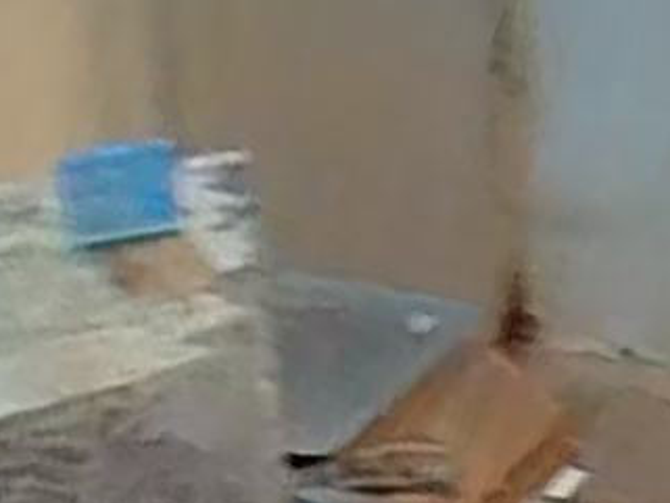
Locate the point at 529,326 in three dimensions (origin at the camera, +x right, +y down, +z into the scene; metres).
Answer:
(0.329, 0.128, 2.809)

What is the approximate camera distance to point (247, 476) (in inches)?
40.54

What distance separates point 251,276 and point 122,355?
0.302 feet

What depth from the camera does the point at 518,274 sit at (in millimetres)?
2794

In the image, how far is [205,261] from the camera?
0.993 metres

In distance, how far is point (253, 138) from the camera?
8.403 feet

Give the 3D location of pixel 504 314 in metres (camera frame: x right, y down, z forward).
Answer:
(0.286, 0.107, 2.804)

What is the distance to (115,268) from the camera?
982 millimetres

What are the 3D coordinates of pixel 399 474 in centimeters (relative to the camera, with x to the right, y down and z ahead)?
(5.0, 17.3, 127.5)

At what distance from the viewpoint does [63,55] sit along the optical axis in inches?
61.79

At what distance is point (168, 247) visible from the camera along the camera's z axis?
98.4 cm

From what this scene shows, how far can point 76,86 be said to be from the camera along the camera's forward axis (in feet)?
5.213

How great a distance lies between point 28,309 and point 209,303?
109mm

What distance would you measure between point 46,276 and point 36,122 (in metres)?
0.573

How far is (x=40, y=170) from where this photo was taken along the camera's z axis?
5.006 feet
